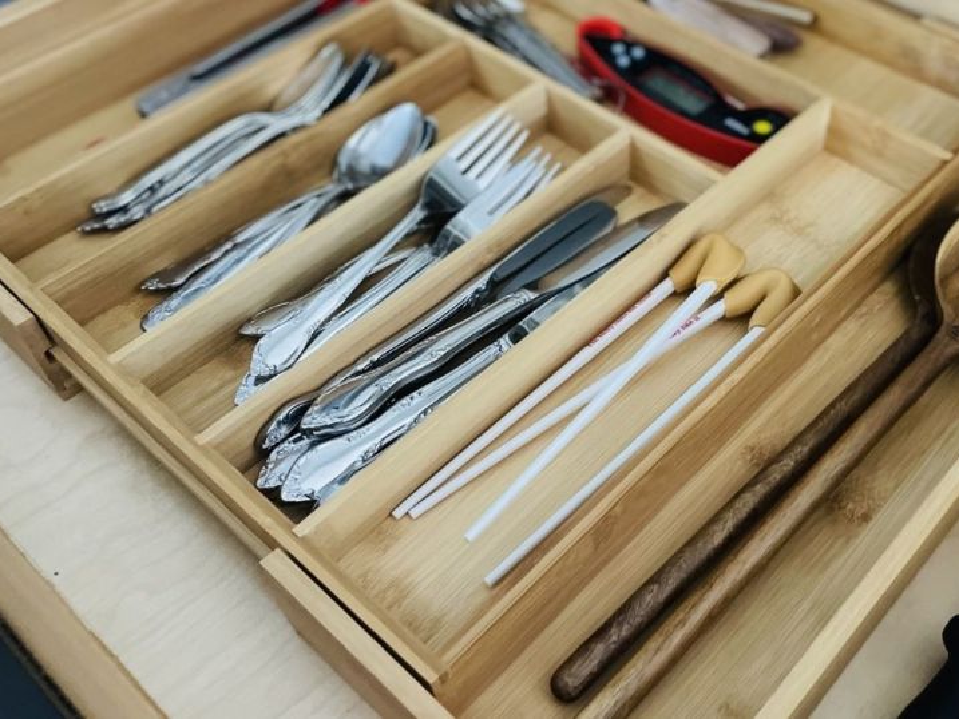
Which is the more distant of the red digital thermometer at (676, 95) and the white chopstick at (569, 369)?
the red digital thermometer
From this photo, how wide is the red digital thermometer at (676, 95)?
About 3.5cm.
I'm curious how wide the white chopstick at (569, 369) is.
Looks like 0.6cm.
